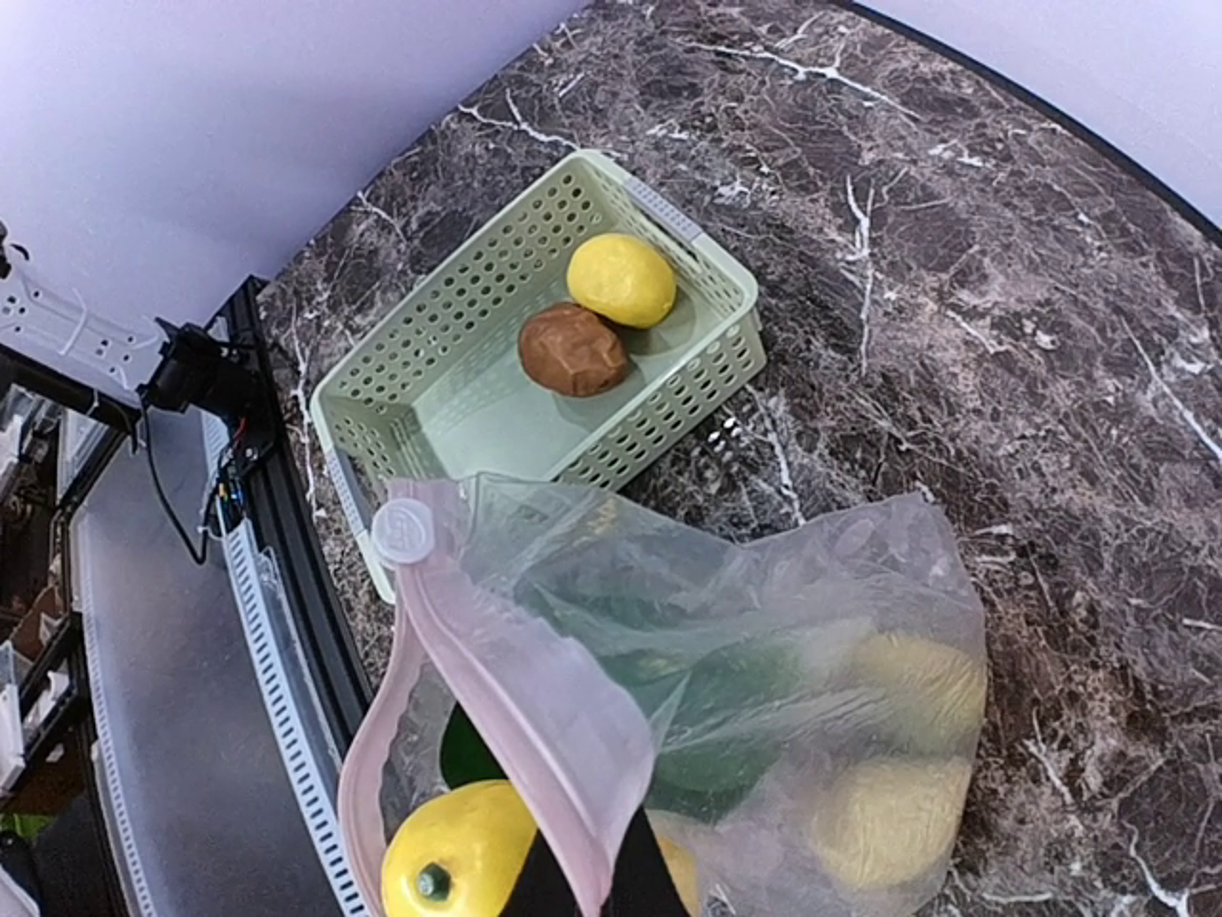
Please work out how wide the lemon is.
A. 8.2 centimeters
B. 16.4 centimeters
A. 8.2 centimeters
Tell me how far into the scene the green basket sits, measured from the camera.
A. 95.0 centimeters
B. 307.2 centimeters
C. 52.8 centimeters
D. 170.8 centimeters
C. 52.8 centimeters
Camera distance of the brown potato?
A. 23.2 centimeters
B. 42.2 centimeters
B. 42.2 centimeters
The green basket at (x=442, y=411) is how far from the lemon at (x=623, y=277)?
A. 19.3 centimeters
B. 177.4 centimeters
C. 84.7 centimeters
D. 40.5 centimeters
A. 19.3 centimeters
